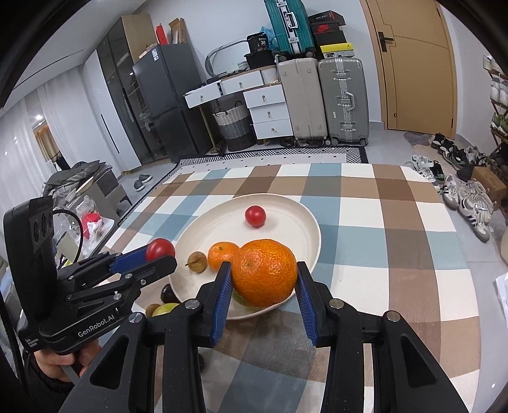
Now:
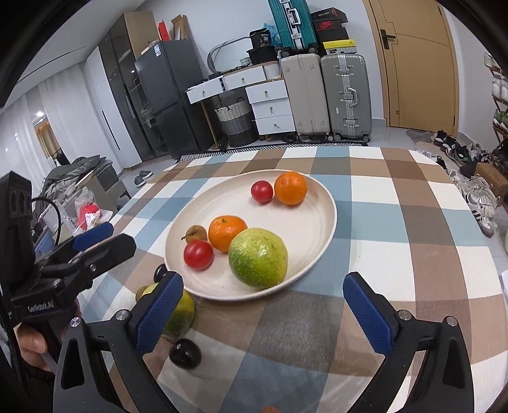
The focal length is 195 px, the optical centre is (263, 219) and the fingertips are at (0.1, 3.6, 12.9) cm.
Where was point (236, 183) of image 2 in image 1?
[232, 206]
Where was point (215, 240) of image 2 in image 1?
[214, 265]
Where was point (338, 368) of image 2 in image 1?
[315, 376]
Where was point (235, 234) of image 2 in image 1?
[231, 259]
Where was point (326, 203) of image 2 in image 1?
[312, 229]
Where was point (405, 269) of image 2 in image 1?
[382, 292]
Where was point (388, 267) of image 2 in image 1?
[366, 291]
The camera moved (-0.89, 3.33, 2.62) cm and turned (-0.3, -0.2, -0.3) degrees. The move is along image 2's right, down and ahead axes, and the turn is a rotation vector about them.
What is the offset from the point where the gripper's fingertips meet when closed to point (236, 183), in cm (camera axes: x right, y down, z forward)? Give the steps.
Same point in image 1: (232, 206)
Lens distortion: small
Corrected for the turn = (232, 206) rotated by (0.3, 0.2, 0.3) degrees = (233, 205)
Shift in y = 205 − 183 = 22 px
Pixels from centre = 205 − 219 = -14 px
Depth = (focal length × move down − pixels from centre × move ahead) ÷ shift = (195 × 3.33 − (-14) × 2.62) ÷ 22 = (649.35 − (-36.68)) ÷ 22 = 686.03 ÷ 22 = 31.2 cm
Right of the camera ≈ -4.5 cm
Down from the camera ≈ -5.9 cm
From the fingertips = (right, down, depth) − fingertips = (-4.5, -5.9, 31.2) − (0.1, 3.6, 12.9) = (-4.6, -9.5, 18.3) cm
Would closing now pinch that exact spot? no
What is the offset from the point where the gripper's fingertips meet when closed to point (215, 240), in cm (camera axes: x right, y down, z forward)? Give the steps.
Same point in image 1: (214, 265)
Lens distortion: small
Corrected for the turn = (214, 265) rotated by (0.3, 0.2, 0.3) degrees = (215, 264)
Shift in y = 264 − 240 = 24 px
Pixels from centre = 264 − 219 = 45 px
Depth = (focal length × move down − pixels from centre × move ahead) ÷ shift = (195 × 3.33 − 45 × 2.62) ÷ 24 = (649.35 − 117.9) ÷ 24 = 531.45 ÷ 24 = 22.1 cm
Right of the camera ≈ -5.6 cm
Down from the camera ≈ 2.5 cm
From the fingertips = (right, down, depth) − fingertips = (-5.6, 2.5, 22.1) − (0.1, 3.6, 12.9) = (-5.7, -1.1, 9.2) cm
Would closing now pinch that exact spot? no
